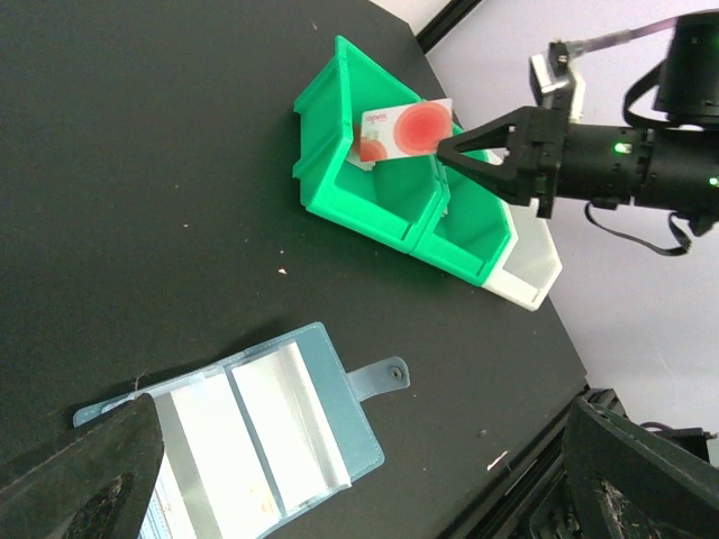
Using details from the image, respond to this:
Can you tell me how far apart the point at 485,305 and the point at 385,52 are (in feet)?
1.417

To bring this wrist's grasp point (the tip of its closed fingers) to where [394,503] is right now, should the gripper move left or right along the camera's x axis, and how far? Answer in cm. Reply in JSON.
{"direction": "right", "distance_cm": 2.4}

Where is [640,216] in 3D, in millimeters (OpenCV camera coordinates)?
(429, -88, 670)

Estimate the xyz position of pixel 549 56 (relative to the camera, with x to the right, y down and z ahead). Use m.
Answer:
(0.152, -0.175, 0.352)

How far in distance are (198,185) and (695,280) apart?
0.682m

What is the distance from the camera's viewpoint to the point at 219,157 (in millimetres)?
354

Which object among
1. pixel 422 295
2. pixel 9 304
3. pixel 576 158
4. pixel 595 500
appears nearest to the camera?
pixel 595 500

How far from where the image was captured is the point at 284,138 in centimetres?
42.1

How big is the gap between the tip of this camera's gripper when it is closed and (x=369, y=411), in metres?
0.262

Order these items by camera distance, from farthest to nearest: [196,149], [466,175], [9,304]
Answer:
[466,175] → [196,149] → [9,304]

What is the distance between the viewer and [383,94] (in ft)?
1.547

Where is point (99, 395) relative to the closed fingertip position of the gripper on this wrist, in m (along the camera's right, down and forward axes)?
(-0.136, 0.030, 0.131)

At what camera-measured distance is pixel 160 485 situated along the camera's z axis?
0.213m

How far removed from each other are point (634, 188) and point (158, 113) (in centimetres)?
35.1

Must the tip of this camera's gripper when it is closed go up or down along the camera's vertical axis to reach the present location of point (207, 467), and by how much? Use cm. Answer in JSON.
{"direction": "down", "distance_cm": 7.0}

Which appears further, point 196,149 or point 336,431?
point 196,149

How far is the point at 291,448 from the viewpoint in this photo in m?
0.266

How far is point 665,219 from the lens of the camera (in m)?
0.650

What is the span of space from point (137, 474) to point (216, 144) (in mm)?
317

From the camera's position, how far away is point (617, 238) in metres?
0.693

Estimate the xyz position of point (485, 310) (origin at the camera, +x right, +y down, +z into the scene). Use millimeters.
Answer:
(153, 45, 541)

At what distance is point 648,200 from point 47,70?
41.6cm

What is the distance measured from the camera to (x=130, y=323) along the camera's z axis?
0.829 ft

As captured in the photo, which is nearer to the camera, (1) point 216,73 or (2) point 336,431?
(2) point 336,431

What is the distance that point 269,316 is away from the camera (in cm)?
32.1

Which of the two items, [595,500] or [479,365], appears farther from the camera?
[479,365]

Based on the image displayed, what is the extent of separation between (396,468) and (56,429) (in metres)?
0.230
